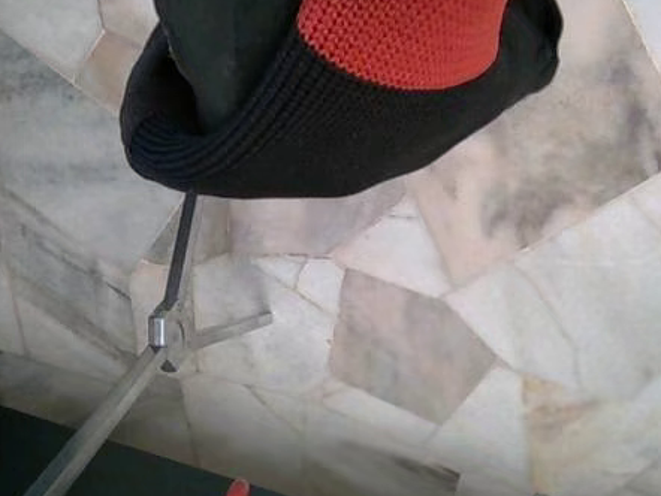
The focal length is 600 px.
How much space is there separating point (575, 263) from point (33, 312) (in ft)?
3.299

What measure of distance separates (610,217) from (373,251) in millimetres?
329

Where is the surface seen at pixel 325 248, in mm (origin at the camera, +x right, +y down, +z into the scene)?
(-10, 0, 958)

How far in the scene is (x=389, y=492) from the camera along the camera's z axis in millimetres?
1220

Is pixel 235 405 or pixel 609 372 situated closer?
pixel 609 372

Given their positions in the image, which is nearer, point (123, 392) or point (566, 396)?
point (123, 392)

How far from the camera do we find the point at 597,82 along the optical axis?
2.439 feet

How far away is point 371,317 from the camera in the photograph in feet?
3.308

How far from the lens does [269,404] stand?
1.171 metres

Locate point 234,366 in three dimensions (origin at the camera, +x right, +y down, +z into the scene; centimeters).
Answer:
(-18.3, 22.3, 114.0)

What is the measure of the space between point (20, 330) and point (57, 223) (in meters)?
0.329

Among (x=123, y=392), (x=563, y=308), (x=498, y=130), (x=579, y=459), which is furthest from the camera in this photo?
(x=579, y=459)

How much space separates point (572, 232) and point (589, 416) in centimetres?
34.1

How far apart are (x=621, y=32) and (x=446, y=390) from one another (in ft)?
2.014

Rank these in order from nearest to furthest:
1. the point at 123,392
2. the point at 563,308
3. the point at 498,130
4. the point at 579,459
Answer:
the point at 123,392 < the point at 498,130 < the point at 563,308 < the point at 579,459

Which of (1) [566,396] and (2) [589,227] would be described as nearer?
(2) [589,227]

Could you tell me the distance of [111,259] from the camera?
1.071 metres

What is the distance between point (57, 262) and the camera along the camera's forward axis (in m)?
1.103

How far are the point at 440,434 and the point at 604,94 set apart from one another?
643 mm

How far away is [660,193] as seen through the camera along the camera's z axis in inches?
31.53

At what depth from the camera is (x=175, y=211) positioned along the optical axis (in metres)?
0.984

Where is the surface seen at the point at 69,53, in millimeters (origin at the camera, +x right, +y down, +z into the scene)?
(-397, -298, 870)

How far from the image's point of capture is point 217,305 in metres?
1.071
